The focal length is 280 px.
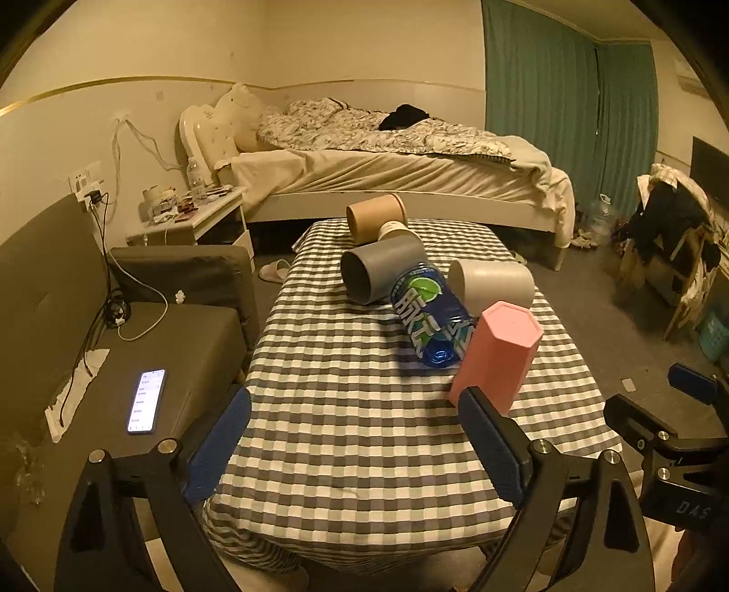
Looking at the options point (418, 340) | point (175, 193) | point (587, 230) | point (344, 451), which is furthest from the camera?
point (587, 230)

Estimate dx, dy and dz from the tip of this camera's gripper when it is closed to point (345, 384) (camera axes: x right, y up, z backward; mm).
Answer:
(-8, -35, -132)

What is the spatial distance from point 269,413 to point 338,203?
1216mm

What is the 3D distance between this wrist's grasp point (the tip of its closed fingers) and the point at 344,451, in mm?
112

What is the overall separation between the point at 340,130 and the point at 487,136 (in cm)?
94.5

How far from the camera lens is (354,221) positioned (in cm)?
45.5

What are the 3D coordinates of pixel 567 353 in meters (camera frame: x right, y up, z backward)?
(0.267, -0.051, -0.273)

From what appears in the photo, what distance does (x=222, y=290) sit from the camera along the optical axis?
70.5 cm

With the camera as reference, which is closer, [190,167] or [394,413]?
[394,413]

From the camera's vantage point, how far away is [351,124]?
5.160ft

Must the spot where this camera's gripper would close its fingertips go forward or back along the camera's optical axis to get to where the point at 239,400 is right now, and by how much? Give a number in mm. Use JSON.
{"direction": "back", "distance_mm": 33}

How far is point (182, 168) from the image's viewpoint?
44.90 inches

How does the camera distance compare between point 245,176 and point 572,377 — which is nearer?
point 572,377

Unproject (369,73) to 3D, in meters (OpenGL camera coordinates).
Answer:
(0.140, 2.216, -1.892)

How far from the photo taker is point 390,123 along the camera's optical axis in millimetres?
1526

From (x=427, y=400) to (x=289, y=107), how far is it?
2.06m

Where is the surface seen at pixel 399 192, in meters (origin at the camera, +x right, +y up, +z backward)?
(0.215, 0.569, -1.236)

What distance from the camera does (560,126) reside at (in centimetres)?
190.4

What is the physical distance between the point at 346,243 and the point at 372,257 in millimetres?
184

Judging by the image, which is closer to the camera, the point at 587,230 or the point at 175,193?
the point at 175,193

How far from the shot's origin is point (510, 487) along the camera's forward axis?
0.06m

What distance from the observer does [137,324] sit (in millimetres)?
645

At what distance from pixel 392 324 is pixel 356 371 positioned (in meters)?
0.08

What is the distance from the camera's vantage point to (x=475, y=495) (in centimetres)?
16.9

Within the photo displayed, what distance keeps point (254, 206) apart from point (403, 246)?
1187 millimetres

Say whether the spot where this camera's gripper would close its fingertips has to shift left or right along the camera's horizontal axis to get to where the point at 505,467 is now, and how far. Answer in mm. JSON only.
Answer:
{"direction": "right", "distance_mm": 47}

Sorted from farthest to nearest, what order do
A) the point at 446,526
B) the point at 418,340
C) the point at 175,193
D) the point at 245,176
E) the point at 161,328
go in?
the point at 245,176, the point at 175,193, the point at 161,328, the point at 418,340, the point at 446,526
